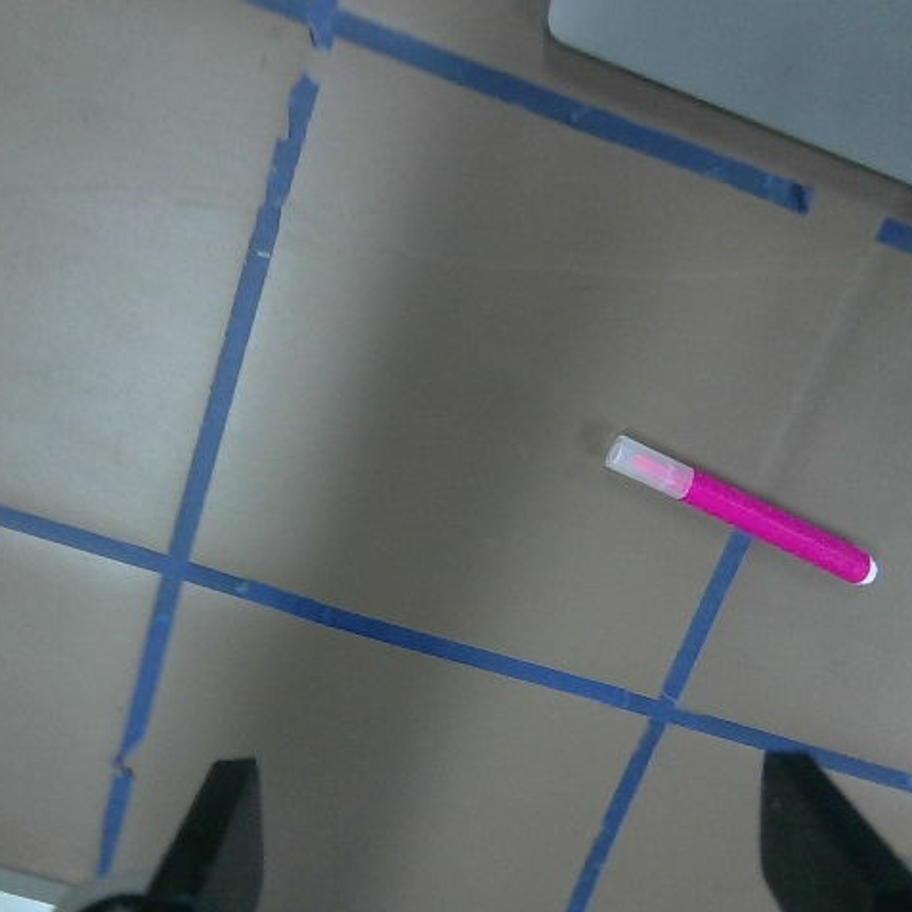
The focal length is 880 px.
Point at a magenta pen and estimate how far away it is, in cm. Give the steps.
Location: (629, 457)
Opposite edges: (613, 449), (877, 575)
Span in pixels = √((877 − 613)² + (575 − 449)²) = 293 px
Actual span ≈ 14.8 cm
Depth = focal length × actual span / span in pixels = 880 × 14.8 / 293 = 44.5 cm
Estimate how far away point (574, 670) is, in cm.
45.6
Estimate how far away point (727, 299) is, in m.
0.405
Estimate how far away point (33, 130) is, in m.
0.372
